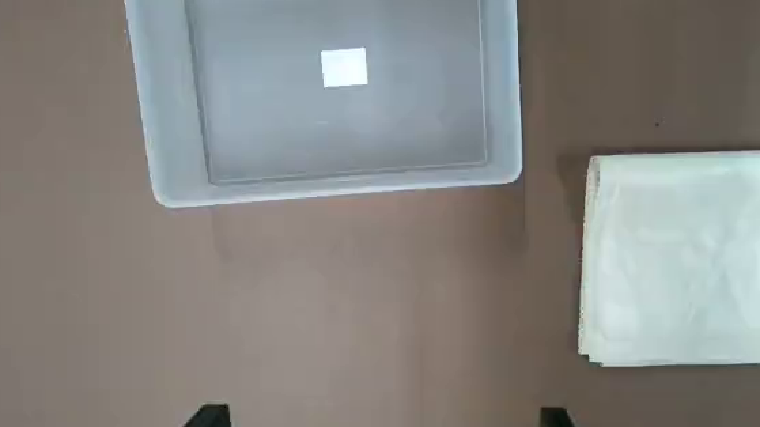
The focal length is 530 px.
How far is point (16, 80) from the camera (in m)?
0.534
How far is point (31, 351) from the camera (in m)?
0.577
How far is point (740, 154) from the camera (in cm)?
55.1
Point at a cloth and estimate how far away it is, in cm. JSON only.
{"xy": [715, 263], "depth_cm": 56.6}
